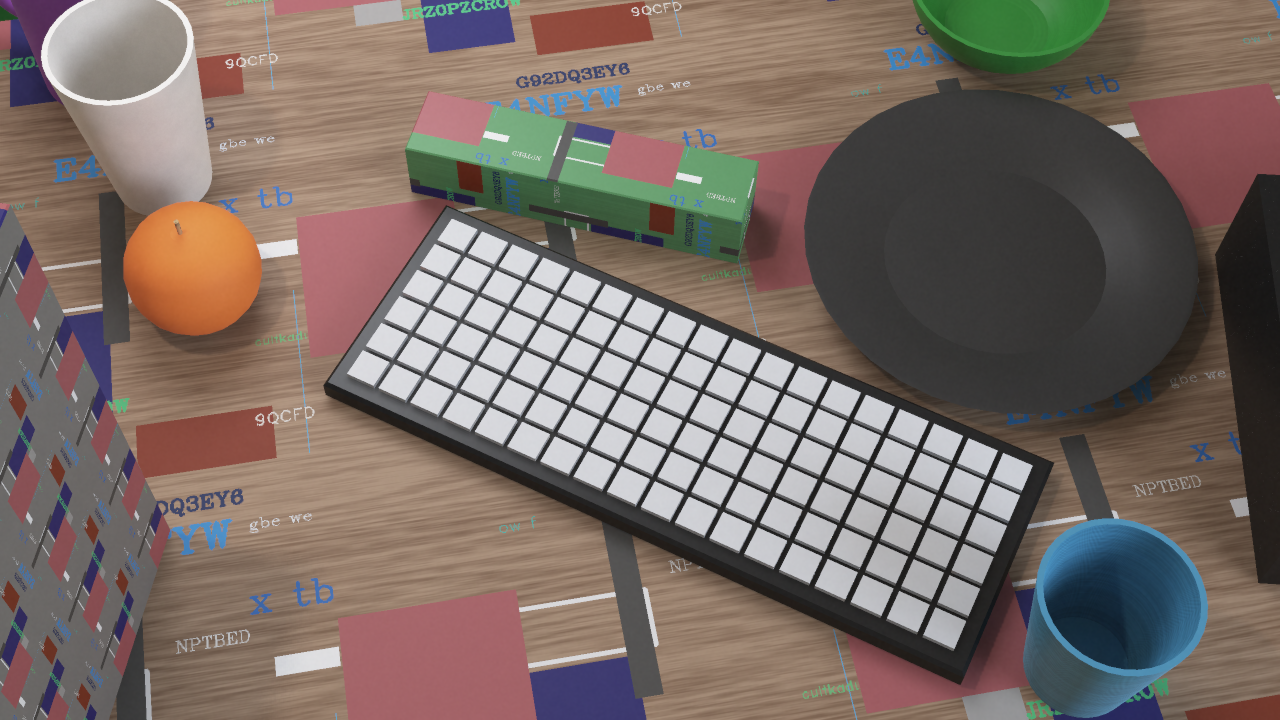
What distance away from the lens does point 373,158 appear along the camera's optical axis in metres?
1.014

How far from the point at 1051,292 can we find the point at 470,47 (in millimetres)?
371

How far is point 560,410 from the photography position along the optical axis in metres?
0.912

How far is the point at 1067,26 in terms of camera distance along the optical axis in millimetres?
1057

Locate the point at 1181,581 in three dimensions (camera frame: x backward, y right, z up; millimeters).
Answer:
(-804, 247, -101)

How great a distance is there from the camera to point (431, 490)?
90.6cm

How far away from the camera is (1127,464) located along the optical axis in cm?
92.0

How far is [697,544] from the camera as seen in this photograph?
2.879 feet

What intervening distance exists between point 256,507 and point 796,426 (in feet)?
0.916

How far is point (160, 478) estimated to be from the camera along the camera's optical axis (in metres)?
0.907

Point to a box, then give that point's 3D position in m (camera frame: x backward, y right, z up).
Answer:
[582, 176], at (-0.959, -0.031, 0.100)

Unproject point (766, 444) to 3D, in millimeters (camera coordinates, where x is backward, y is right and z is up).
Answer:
(-904, 65, -43)

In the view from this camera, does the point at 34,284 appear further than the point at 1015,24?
No

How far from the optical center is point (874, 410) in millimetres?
915

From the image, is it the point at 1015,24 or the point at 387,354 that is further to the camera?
the point at 1015,24

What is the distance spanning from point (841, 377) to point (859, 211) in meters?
0.111

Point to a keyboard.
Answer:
[698,439]

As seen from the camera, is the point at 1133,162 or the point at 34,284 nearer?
the point at 34,284

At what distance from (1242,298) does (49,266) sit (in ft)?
2.121
